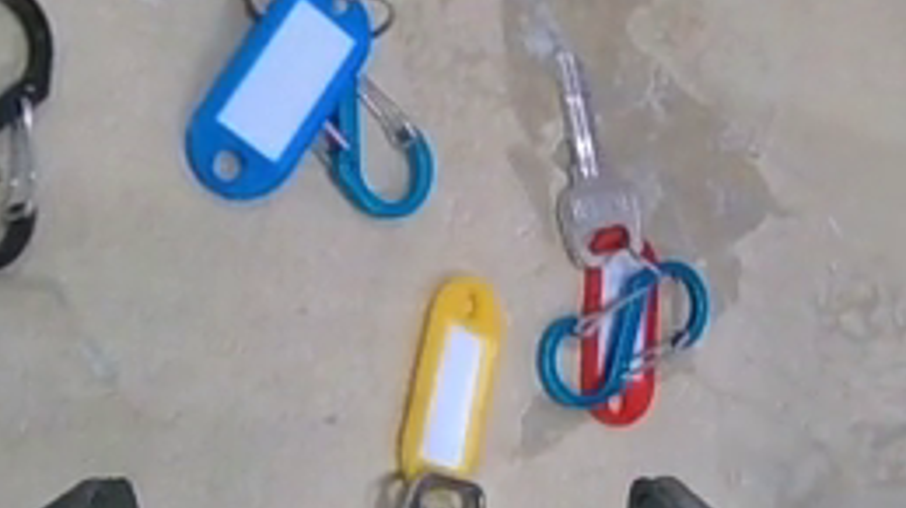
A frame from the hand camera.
In image terms, the vertical direction the blue carabiner clip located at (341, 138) must move to reach the blue-tagged key is up.
To reach the horizontal middle of the picture, the blue-tagged key must slide right.
